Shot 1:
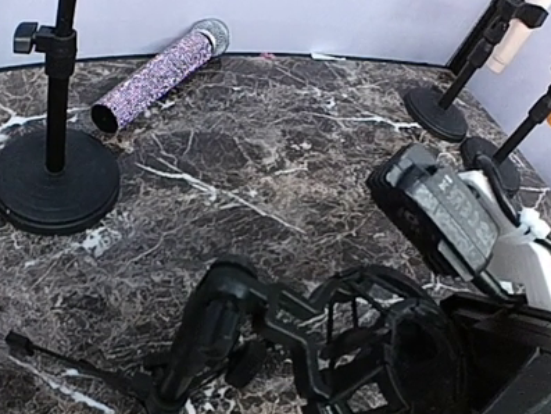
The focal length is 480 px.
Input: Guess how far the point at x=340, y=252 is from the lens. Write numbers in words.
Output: forty-five centimetres
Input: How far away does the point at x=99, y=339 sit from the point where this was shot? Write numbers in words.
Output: thirty-one centimetres
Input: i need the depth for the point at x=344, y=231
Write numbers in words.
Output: forty-seven centimetres
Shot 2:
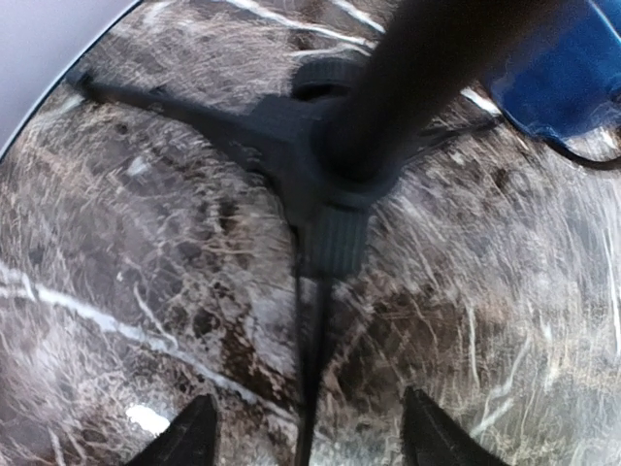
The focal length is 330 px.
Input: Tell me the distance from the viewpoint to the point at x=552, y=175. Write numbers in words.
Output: sixteen centimetres
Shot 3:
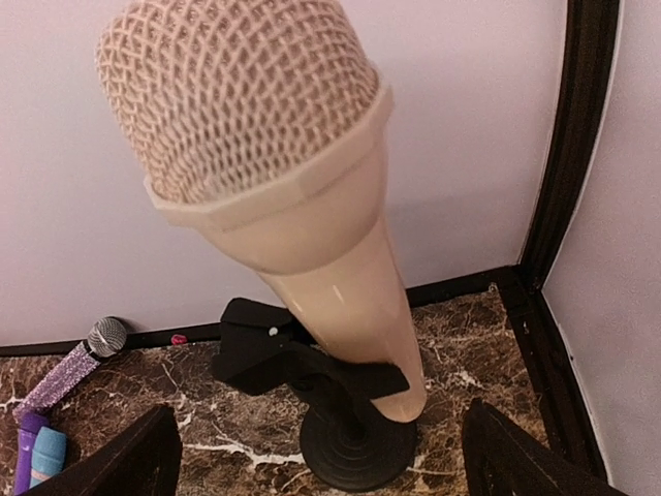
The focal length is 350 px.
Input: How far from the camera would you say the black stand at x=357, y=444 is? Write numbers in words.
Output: twenty-eight centimetres
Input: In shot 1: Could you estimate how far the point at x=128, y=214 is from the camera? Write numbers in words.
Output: thirty-nine centimetres
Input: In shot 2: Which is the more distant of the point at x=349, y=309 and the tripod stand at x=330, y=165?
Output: the point at x=349, y=309
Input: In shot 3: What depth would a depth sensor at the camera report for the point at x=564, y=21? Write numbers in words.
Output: eighteen centimetres
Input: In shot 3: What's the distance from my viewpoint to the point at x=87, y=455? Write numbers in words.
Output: thirty-three centimetres
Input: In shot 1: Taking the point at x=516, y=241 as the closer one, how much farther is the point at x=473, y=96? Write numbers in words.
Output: sixty-five centimetres
